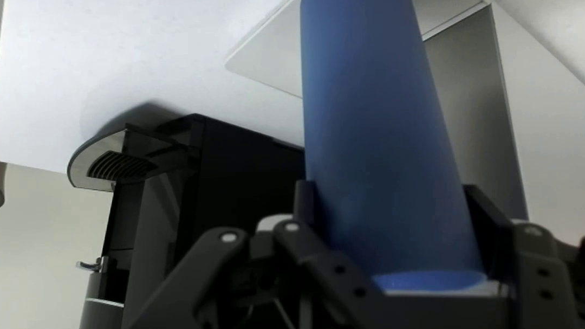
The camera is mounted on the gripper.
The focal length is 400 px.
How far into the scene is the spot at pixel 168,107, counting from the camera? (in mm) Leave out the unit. 449
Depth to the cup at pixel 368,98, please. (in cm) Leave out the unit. 15.8
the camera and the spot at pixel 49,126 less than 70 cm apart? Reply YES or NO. YES
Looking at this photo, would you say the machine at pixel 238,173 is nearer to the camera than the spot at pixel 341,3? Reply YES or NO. NO
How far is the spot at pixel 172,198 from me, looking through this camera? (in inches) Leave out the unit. 17.6
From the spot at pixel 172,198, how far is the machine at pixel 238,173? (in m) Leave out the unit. 0.078
